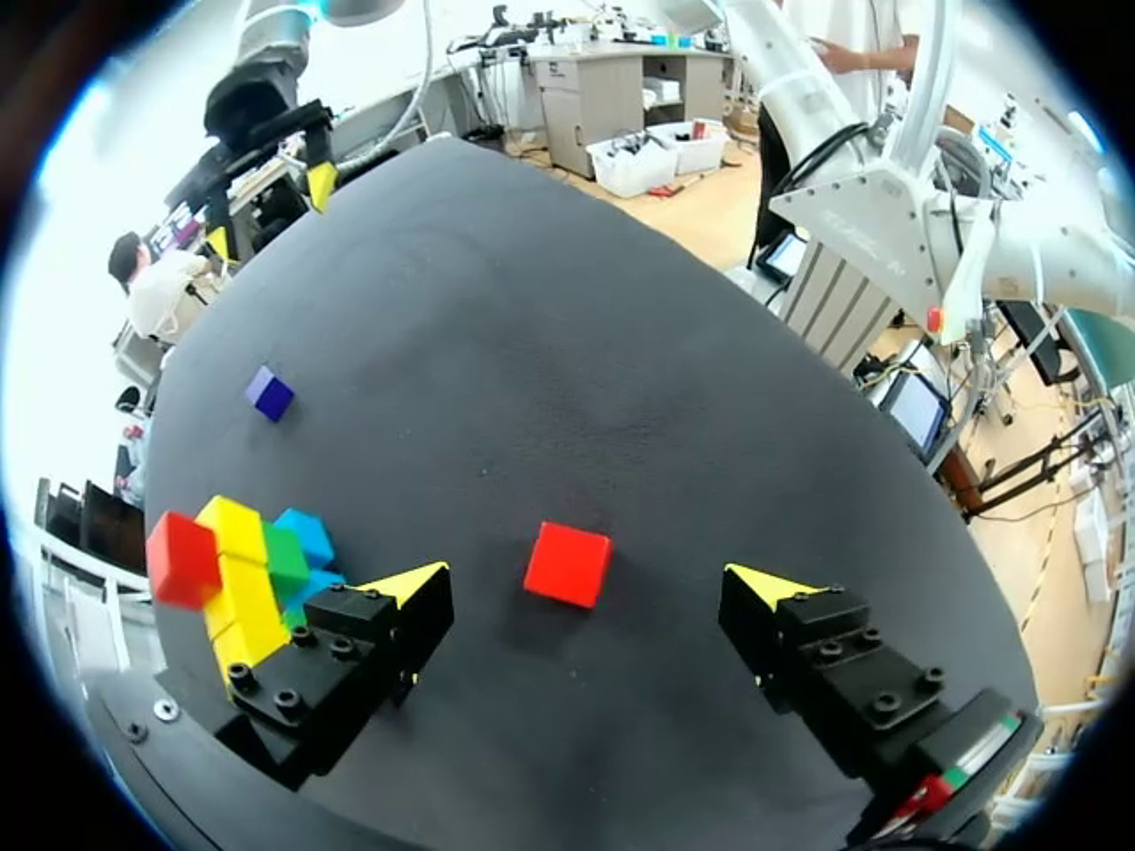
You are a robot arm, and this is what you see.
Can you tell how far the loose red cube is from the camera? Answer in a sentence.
The distance between the camera and the loose red cube comes out to 5.9 inches.
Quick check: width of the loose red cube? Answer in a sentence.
The physical width of the loose red cube comes out to 1.3 inches.
